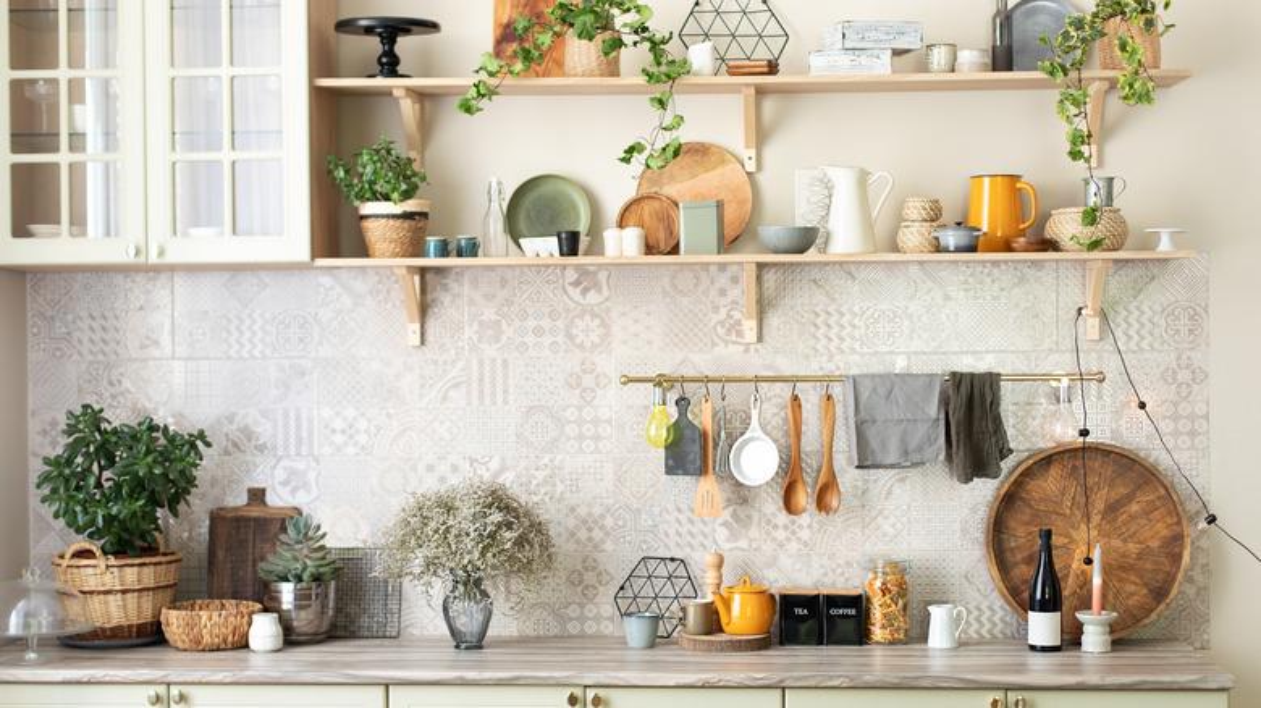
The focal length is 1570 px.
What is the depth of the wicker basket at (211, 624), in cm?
362.5
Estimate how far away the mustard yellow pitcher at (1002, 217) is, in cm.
371.1
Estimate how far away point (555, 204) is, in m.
3.883
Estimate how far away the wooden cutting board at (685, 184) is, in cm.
385.7
